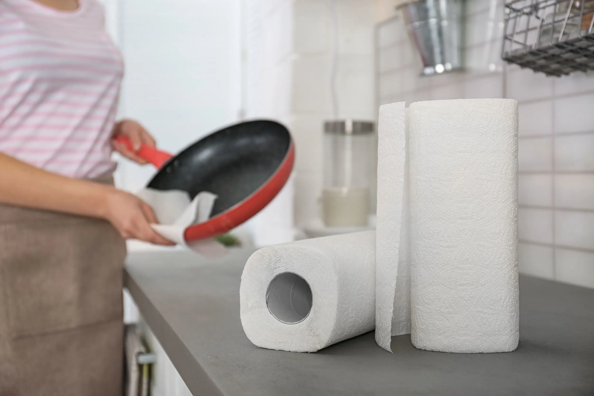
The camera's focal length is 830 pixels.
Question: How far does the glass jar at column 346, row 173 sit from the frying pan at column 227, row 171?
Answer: Close to 15.7 inches.

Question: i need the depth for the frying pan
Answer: Its depth is about 48.1 inches.

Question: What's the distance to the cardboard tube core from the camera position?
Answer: It's about 32.0 inches away.

